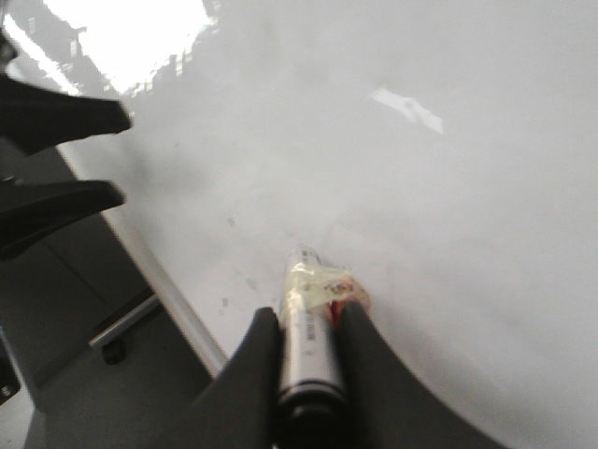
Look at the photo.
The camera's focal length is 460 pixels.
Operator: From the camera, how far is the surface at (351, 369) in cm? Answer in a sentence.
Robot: Seen from the camera, the surface at (351, 369) lies at a depth of 8.3 centimetres.
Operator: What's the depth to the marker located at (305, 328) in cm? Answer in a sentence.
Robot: The marker located at (305, 328) has a depth from the camera of 9.9 centimetres.
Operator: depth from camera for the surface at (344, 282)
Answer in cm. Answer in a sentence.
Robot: In camera coordinates, the surface at (344, 282) has a depth of 12.1 centimetres.
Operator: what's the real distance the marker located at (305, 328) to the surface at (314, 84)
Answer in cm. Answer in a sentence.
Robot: Taking depth into account, the marker located at (305, 328) and the surface at (314, 84) are 18.8 centimetres apart.
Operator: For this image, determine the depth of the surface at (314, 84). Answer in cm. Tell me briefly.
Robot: The surface at (314, 84) is at a depth of 25.9 centimetres.
